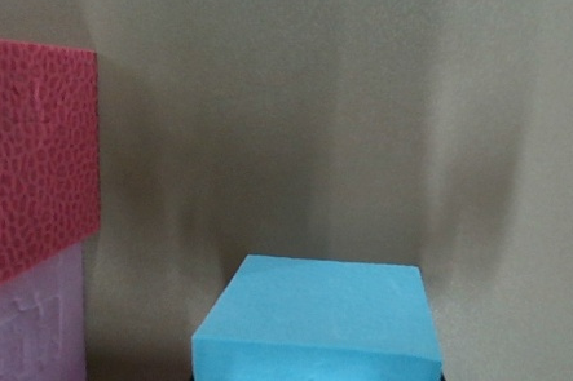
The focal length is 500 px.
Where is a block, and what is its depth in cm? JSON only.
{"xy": [17, 165], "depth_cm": 12.8}
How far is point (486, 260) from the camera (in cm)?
17.0
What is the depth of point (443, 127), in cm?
16.1
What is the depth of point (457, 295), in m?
0.173
